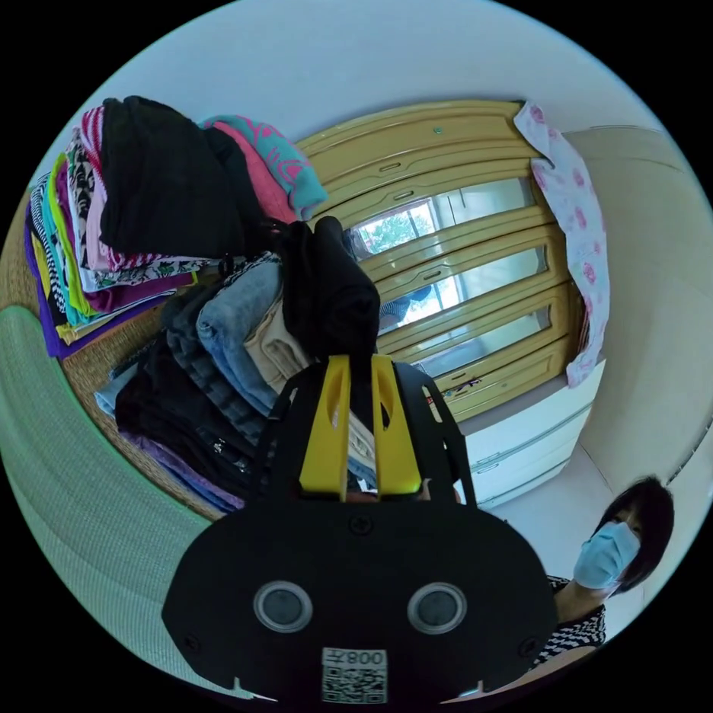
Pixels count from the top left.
- Distance from the spot at (306, 508) to the spot at (306, 530) (m)? Just the number.
= 0.006
- Report the depth value at the spot at (289, 529). Give it in m. Just the number.
= 0.043
- Give the 3D distance separating the spot at (442, 519) and the spot at (455, 533). Give it in m. Just the number.
= 0.006
- Depth reading at the spot at (455, 533) (m)? Just the number.
= 0.041
- Estimate how far from the lens the spot at (297, 514) is. Give it in m. Just the number.
= 0.047
